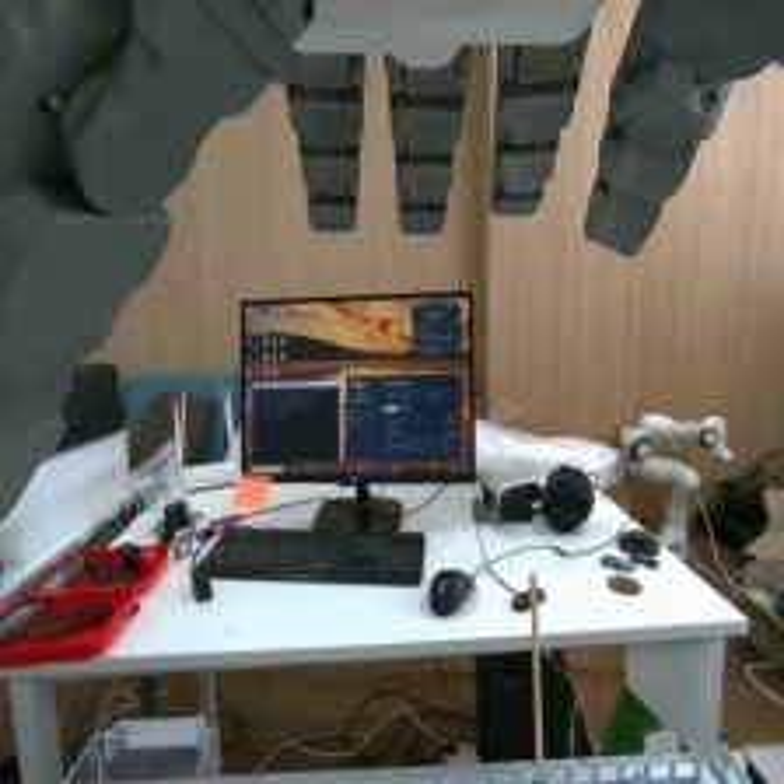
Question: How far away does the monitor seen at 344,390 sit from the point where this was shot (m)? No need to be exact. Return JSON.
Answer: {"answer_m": 1.06}

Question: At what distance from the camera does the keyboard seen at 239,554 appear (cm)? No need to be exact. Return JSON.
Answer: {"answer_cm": 94}

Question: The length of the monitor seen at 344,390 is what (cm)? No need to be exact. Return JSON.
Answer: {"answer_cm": 52}

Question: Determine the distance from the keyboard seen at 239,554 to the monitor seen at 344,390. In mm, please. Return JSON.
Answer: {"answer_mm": 335}

